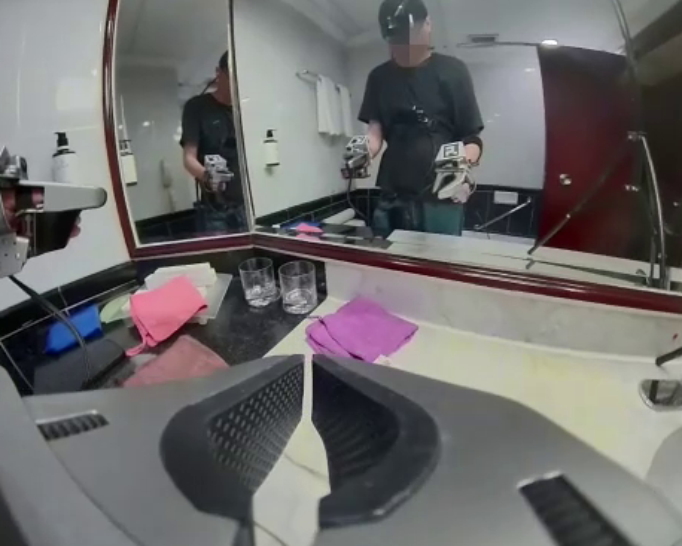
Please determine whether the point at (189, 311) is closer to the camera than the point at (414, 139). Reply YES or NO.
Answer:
YES
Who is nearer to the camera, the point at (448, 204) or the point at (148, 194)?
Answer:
Between the point at (448, 204) and the point at (148, 194), the one closer to the camera is the point at (448, 204).
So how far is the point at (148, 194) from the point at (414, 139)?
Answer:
The direct distance between the point at (148, 194) and the point at (414, 139) works out to 181.7 cm.
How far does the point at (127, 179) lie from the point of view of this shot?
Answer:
As far as I can tell, the point at (127, 179) is 49.3 cm from the camera.
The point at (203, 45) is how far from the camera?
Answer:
The distance between the lens and the point at (203, 45) is 106.9 cm.
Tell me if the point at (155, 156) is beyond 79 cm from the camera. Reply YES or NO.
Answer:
YES
